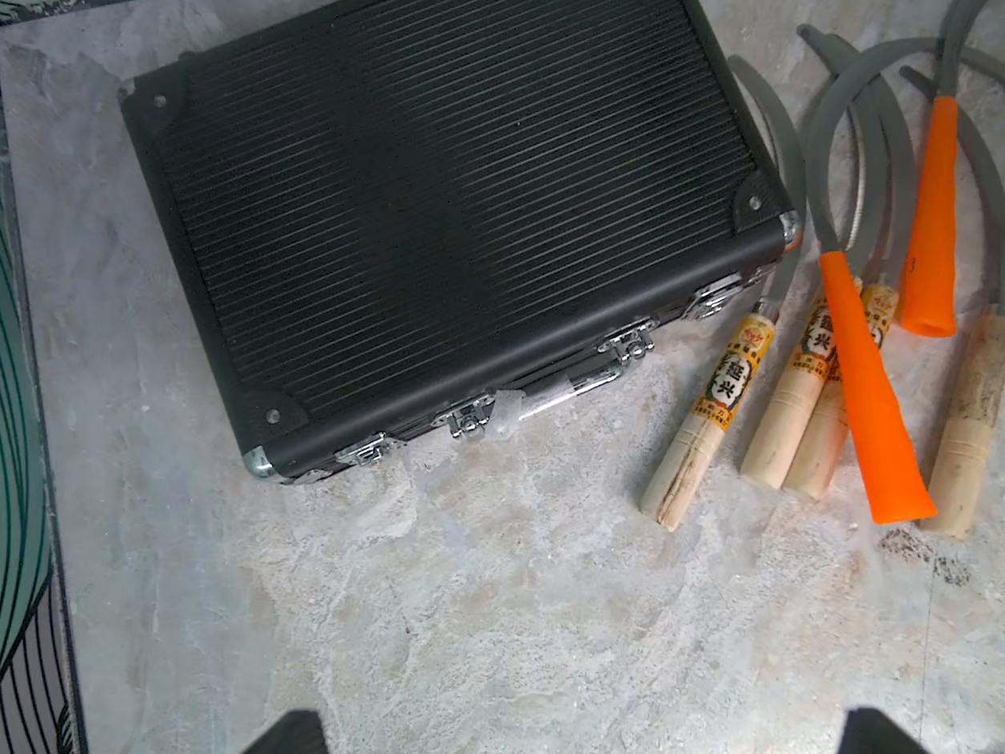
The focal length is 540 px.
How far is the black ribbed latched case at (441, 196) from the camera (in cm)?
26.8
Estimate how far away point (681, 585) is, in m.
0.314
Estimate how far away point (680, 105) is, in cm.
27.9
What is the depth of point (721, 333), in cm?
33.2
